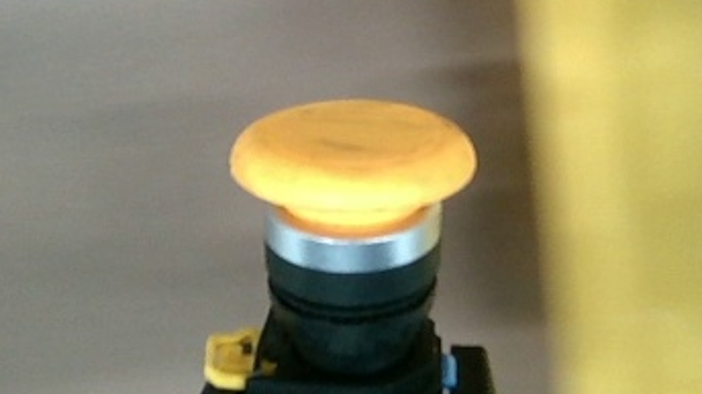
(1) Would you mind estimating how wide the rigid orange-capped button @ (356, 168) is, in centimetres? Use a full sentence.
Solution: The estimated width of the rigid orange-capped button @ (356, 168) is 3.8 centimetres.
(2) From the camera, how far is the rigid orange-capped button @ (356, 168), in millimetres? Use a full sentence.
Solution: In this image, the depth of the rigid orange-capped button @ (356, 168) is roughly 117 millimetres.
